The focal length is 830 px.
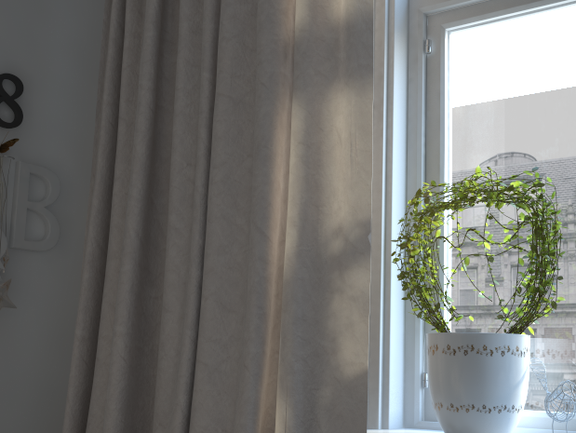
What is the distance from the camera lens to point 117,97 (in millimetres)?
2204

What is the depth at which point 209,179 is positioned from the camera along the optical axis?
1903 mm

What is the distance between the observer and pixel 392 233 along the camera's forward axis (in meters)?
1.90

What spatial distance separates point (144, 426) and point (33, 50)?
112 cm

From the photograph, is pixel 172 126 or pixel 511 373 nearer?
pixel 511 373

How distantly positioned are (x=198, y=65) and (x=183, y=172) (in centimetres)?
28

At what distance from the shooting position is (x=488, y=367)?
1.59 metres

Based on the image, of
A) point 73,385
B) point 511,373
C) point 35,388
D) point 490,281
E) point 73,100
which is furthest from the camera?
point 73,100

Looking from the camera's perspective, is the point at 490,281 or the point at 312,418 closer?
the point at 312,418

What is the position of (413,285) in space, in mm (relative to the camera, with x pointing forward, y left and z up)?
(1771, -272, -149)

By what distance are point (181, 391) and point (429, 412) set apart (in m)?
0.56

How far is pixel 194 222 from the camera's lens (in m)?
1.91

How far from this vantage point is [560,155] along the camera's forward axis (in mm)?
1793

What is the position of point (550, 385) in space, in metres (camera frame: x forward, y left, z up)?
(1.72, -0.56, -0.36)

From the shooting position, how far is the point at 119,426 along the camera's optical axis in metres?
1.89

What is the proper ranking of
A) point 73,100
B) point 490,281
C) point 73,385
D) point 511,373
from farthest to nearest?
point 73,100
point 73,385
point 490,281
point 511,373

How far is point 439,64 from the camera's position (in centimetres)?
200

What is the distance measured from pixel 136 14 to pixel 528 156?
1089 mm

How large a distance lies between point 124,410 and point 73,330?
1.91 ft

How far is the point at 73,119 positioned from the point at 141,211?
616 mm

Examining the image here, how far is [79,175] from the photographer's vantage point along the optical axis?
8.15 feet

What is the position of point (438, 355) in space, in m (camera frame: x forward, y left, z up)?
(1.65, -0.30, -0.28)

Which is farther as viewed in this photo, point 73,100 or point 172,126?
point 73,100
